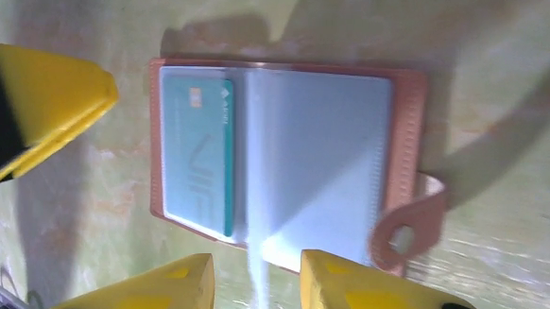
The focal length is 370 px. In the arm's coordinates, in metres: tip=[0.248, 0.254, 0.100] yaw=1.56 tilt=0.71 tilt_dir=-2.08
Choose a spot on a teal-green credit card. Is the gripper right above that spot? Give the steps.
Teal-green credit card: pixel (196, 154)
Where the gripper would land: (365, 194)
Error right in the image ≈ -0.097 m
Error up in the image ≈ 0.008 m
Image right, in the arm's axes = (cos(yaw), sin(yaw)) = (cos(1.56), sin(1.56)) = (0.011, 1.000)
Image up, in the arm's axes = (-sin(yaw), cos(yaw)) = (-1.000, 0.011)
Move = error right × image right + error up × image up = -0.097 × (0.011, 1.000) + 0.008 × (-1.000, 0.011) = (-0.009, -0.097) m
Goal = tip + move = (0.248, 0.254) + (-0.009, -0.097) = (0.239, 0.157) m
Length of the move = √((-0.009)² + (-0.097)²) = 0.097 m
Lined up (within 0.02 m)? 0.097 ≥ 0.02, so no
